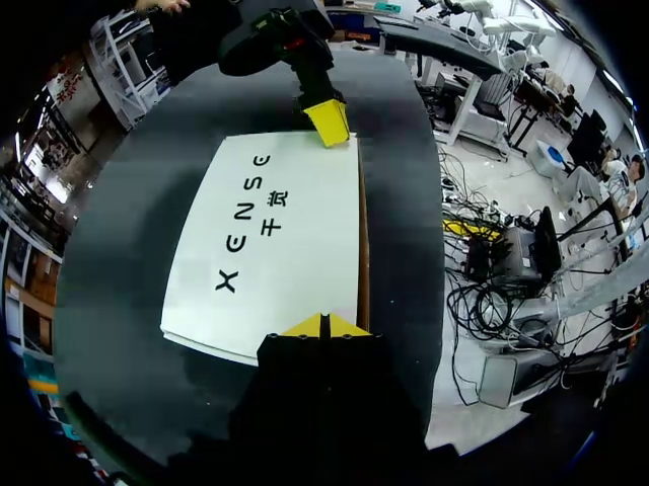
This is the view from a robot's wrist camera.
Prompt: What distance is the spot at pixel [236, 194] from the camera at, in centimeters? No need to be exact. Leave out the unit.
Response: 15

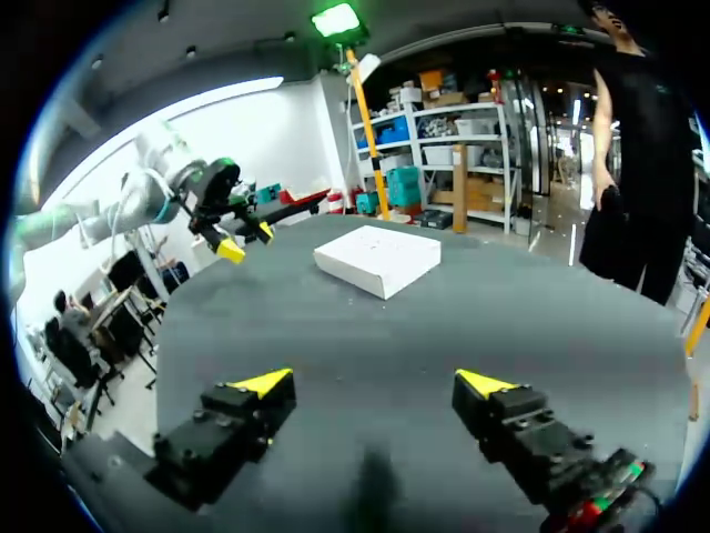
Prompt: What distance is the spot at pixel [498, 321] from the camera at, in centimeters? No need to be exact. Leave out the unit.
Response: 27

